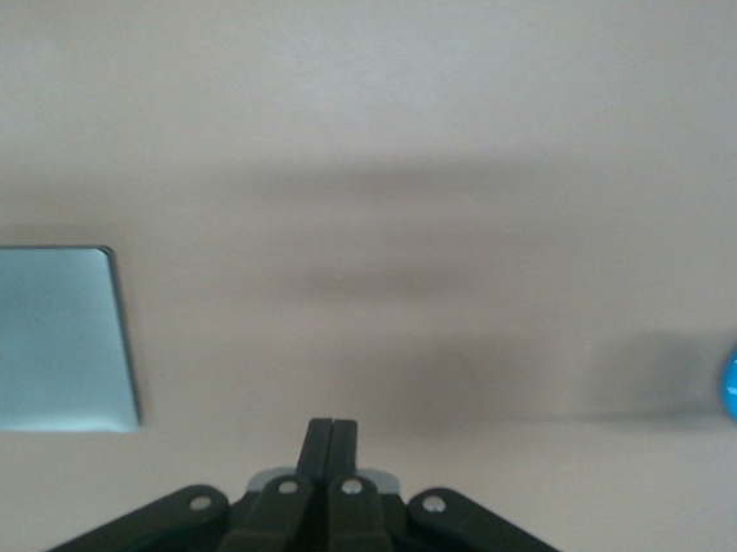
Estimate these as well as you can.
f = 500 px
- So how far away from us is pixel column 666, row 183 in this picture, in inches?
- Around 18.2 inches
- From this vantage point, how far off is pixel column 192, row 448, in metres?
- Around 0.570 metres
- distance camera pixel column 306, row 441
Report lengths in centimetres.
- Around 14.2 centimetres
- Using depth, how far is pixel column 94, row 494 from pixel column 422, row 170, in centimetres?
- Around 53.8 centimetres
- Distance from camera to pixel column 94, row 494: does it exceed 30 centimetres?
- Yes
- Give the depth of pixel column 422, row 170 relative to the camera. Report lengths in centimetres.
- Around 46.7 centimetres
